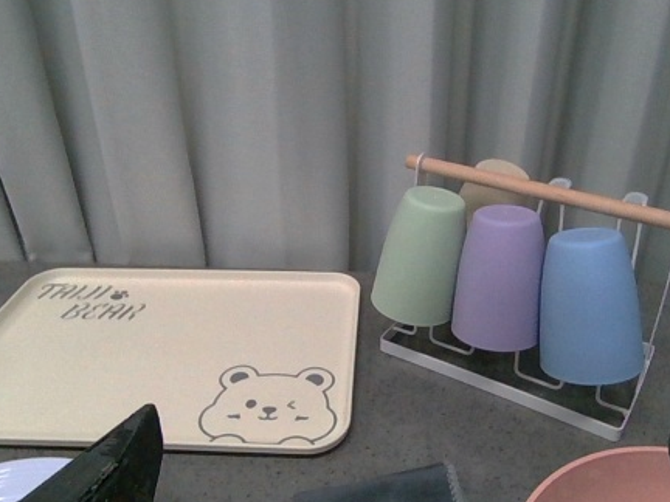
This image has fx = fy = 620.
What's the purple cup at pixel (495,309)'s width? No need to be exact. 65 mm.
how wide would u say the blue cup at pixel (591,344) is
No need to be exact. 71 mm.
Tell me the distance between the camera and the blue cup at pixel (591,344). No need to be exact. 456 mm.
